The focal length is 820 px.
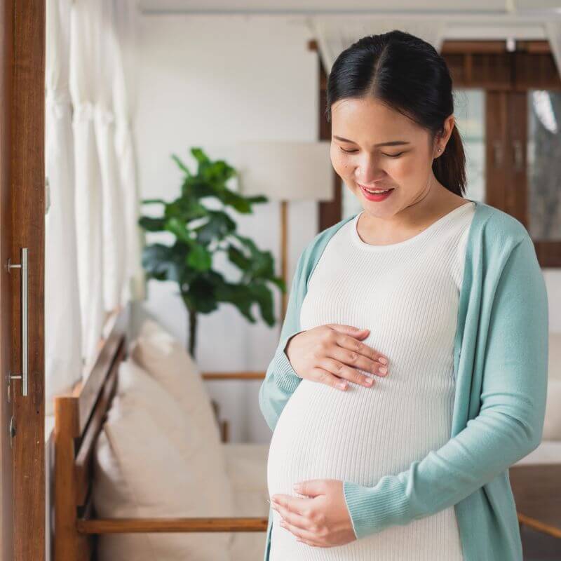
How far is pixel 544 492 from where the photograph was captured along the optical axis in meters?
2.64

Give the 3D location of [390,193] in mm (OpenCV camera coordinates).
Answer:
(160, -126, 1181)

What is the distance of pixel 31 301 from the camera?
146 centimetres

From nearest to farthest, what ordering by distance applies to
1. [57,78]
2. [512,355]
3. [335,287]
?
[512,355]
[335,287]
[57,78]

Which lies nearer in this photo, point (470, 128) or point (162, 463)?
point (162, 463)

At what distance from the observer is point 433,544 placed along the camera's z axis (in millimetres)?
1146

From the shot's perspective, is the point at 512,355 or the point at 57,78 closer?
the point at 512,355

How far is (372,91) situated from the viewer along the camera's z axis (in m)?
1.14

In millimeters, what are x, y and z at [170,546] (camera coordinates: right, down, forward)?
(-291, 702, 2152)

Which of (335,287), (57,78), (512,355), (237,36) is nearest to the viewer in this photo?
(512,355)

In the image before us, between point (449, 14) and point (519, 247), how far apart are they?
401cm

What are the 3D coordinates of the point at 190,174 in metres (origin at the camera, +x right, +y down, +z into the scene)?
(-0.46, -0.55, 4.20)

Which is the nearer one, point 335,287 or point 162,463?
point 335,287

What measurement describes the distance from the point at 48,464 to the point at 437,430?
1099 millimetres

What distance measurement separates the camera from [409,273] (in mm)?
1185

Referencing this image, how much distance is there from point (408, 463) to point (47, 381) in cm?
126

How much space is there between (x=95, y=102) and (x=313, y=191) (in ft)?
5.48

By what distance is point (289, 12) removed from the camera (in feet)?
15.5

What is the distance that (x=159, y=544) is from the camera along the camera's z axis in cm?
215

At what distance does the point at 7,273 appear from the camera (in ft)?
4.70

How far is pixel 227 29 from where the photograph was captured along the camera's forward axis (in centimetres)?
473

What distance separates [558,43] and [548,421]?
2.42m

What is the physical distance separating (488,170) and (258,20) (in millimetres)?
1657
